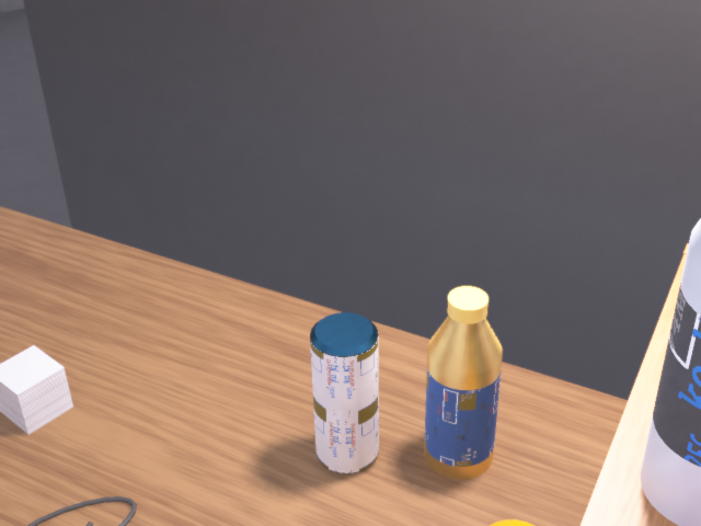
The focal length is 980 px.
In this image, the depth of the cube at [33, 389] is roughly 84cm.
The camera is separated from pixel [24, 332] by 98cm.
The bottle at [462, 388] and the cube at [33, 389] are 37cm apart.
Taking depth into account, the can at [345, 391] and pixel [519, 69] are 52cm apart.
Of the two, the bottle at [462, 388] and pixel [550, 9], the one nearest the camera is the bottle at [462, 388].
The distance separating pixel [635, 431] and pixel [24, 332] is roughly 67cm.
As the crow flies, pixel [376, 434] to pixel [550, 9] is 52cm.
